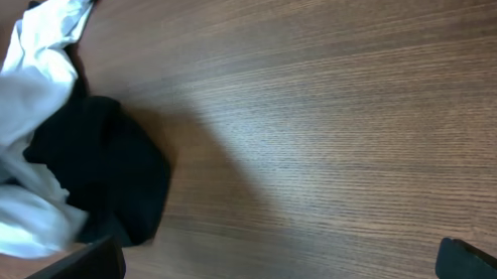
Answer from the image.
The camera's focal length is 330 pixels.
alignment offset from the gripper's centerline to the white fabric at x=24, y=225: left by 276 mm and down by 157 mm
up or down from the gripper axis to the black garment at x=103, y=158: down
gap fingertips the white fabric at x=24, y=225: 372 mm
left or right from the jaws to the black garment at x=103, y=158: left
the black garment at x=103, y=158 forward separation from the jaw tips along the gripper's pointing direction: 266 mm
